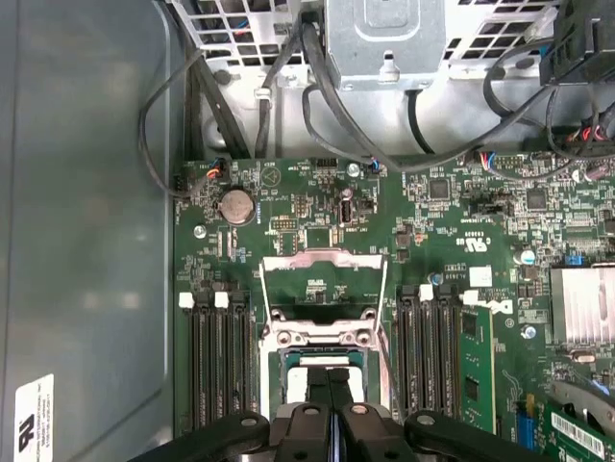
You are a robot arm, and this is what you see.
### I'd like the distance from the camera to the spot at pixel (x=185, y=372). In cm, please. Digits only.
22.8

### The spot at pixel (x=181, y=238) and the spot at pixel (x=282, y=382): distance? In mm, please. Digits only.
106

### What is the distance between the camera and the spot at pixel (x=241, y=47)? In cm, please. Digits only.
22.4

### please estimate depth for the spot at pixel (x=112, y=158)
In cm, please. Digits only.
17.1

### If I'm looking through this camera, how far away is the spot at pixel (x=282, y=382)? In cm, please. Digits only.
22.2

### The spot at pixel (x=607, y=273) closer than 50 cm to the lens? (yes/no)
Yes

